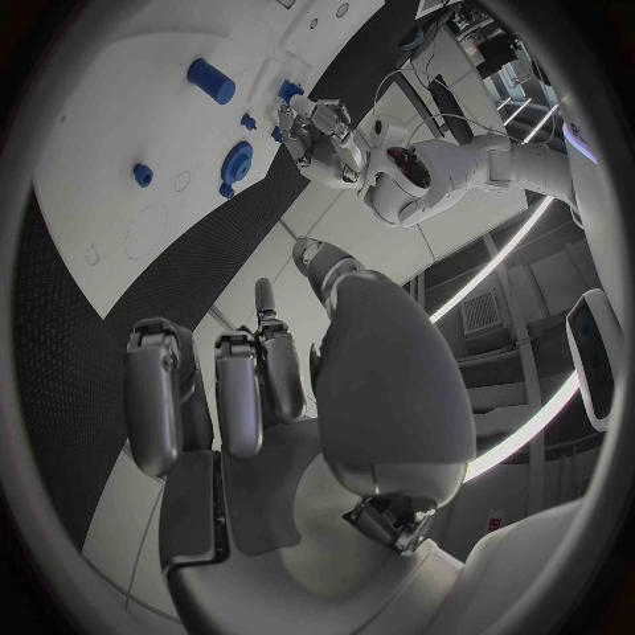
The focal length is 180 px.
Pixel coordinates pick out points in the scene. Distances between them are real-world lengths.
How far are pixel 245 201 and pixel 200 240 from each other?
0.510ft

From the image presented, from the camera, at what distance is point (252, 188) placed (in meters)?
0.380

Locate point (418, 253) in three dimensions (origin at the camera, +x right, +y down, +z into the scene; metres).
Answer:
(0.916, -0.447, 1.350)

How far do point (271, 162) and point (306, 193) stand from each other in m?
1.024

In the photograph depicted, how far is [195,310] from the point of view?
22.62 inches

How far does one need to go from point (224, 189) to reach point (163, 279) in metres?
0.170

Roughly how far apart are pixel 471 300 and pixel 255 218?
270.3 centimetres

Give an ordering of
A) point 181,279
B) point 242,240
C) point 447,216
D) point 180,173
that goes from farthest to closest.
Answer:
point 447,216 → point 242,240 → point 181,279 → point 180,173

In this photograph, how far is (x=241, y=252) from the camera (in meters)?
0.725

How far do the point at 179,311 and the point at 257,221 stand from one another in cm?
39.6

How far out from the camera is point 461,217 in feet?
3.748

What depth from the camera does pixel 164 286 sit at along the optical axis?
0.894 ft

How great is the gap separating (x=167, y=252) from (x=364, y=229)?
4.649ft

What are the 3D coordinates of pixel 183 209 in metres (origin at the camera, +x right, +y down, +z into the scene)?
(-0.179, -0.120, 0.191)

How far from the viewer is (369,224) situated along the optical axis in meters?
1.356

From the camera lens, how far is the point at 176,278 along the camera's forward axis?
30.6 cm

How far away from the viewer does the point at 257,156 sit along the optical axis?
0.280 meters

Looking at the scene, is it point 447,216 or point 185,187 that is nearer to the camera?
point 185,187

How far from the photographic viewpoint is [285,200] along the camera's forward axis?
834 mm

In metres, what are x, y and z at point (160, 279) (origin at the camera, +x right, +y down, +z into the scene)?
(-0.269, -0.054, 0.245)

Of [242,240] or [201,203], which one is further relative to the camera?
[242,240]

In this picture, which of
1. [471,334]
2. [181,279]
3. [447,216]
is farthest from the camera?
[471,334]
